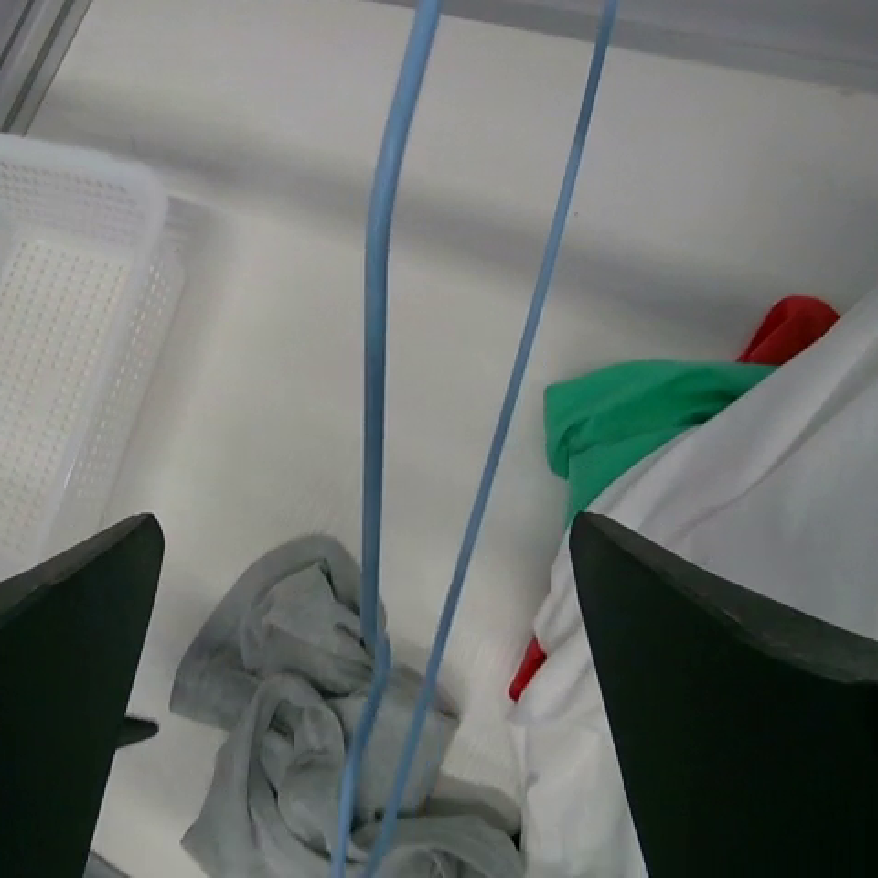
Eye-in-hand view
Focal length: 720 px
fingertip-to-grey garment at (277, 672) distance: 36.4 cm.
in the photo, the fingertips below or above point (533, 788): Above.
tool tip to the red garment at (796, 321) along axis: 26.3 cm.
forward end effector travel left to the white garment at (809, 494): 8.4 cm.
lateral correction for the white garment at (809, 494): Right.
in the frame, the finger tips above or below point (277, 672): Above.
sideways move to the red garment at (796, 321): 27.0 cm right.
